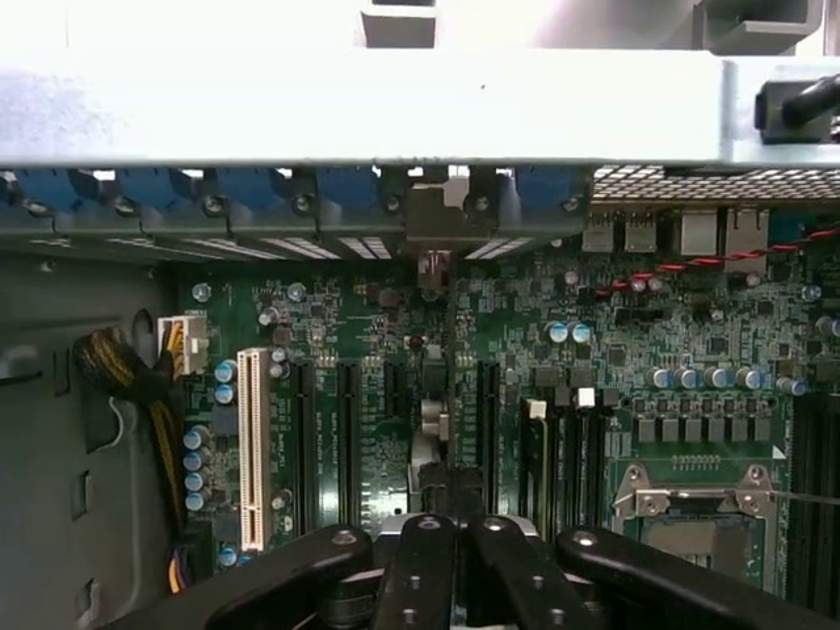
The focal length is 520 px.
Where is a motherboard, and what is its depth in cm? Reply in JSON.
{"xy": [610, 394], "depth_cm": 21.3}
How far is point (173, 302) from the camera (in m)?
0.225
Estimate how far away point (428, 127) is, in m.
0.077
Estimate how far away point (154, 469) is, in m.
0.217
